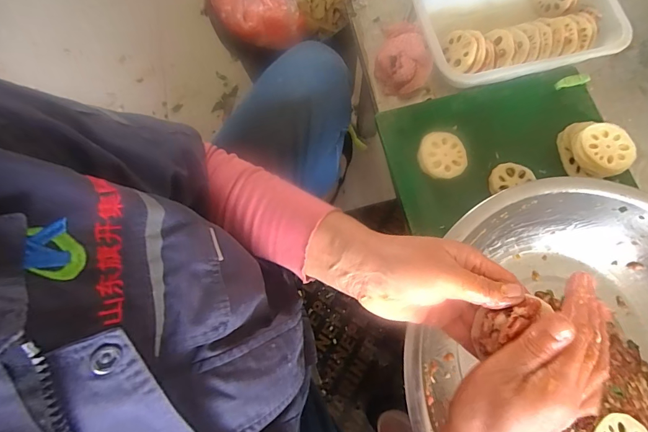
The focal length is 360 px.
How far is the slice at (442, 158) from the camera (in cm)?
50.7
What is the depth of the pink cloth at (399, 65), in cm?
54.8
